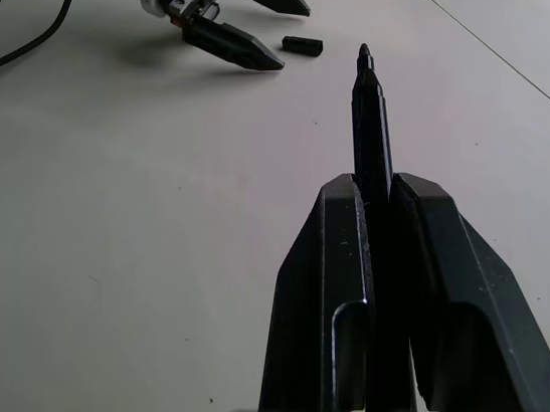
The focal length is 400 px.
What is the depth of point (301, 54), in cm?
30.4
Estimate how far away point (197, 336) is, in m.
0.174
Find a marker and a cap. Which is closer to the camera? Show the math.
Marker: at (370, 116), depth ≈ 10.1 cm
Cap: at (303, 46), depth ≈ 30.3 cm
Depths: 10.1 < 30.3
Closer to the camera: marker
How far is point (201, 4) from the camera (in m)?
0.290
